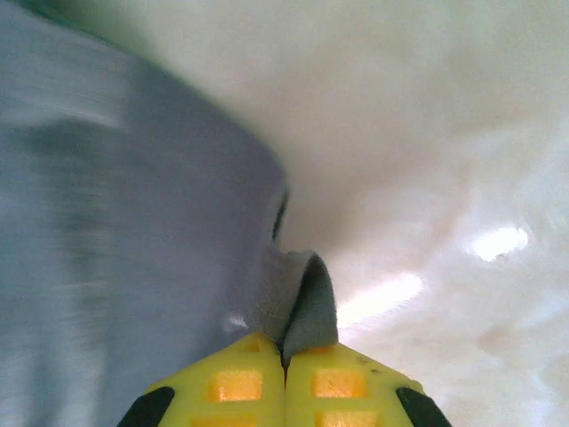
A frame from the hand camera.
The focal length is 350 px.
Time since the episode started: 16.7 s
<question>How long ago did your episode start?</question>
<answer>It started 16.7 seconds ago.</answer>
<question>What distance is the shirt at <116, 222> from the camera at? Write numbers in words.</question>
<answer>eleven centimetres</answer>
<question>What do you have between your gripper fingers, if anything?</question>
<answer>I'm pinching a fold of grey-blue fabric.</answer>
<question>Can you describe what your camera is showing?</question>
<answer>Yellow gripper fingers with orange recesses are closed on the edge of a grey-blue cloth, beside a glossy pale surface with bright glints of light.</answer>
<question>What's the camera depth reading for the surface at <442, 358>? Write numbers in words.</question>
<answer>twelve centimetres</answer>
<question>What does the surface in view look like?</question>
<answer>It is a shiny, cream-coloured surface with a marbled look and bright reflections.</answer>
